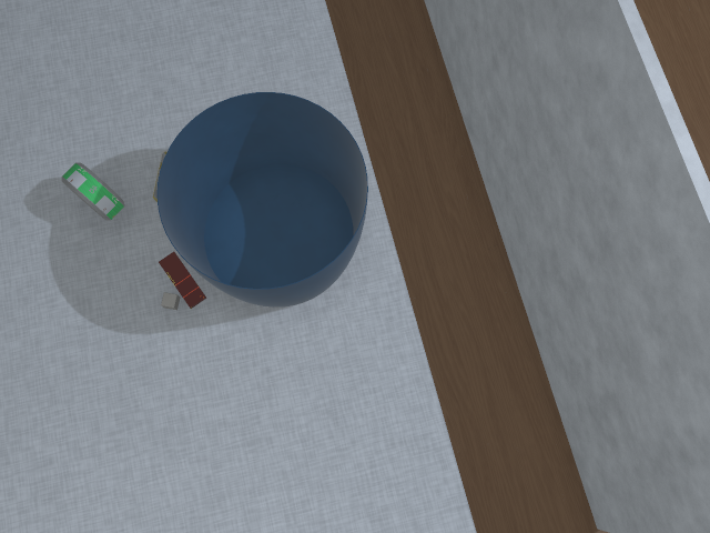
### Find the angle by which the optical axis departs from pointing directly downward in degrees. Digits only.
15

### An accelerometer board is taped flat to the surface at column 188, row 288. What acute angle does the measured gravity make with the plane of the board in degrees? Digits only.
90

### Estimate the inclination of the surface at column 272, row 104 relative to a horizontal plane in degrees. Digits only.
88

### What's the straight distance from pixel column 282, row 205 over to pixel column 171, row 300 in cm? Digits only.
20.2

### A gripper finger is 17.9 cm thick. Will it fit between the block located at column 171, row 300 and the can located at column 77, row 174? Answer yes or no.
No.

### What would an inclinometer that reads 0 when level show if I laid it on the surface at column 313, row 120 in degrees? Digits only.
88

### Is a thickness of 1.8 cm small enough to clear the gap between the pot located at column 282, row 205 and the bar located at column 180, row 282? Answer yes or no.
Yes.

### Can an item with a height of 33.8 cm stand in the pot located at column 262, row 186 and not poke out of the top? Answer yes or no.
No.

